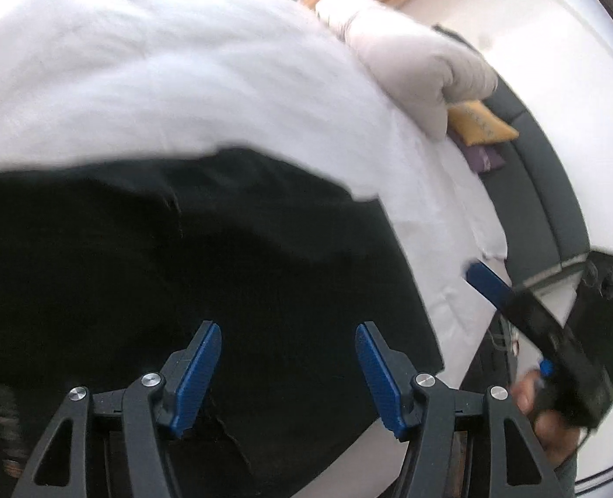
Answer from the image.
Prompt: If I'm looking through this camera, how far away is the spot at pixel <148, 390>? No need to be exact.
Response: 6 cm

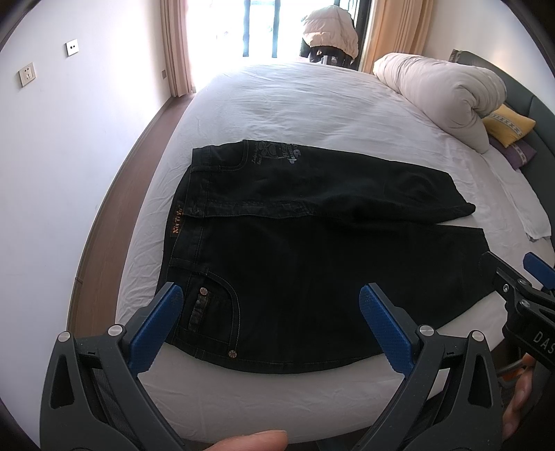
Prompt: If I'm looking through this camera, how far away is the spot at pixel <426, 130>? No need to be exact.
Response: 69 cm

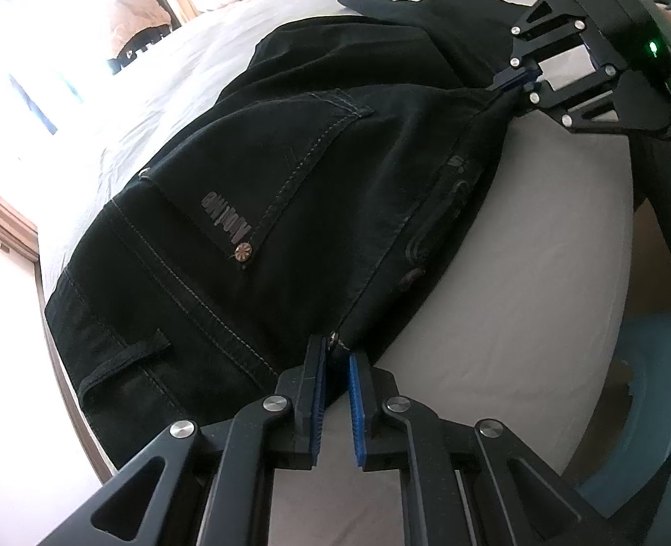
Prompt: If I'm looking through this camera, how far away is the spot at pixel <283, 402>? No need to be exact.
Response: 7 cm

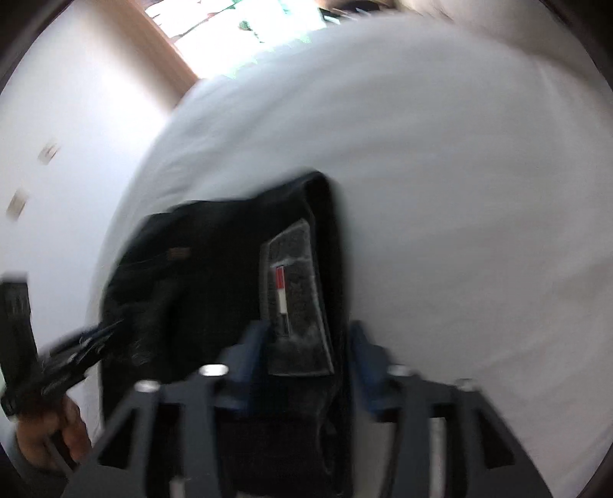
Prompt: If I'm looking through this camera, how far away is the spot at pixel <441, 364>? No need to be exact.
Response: 11 cm

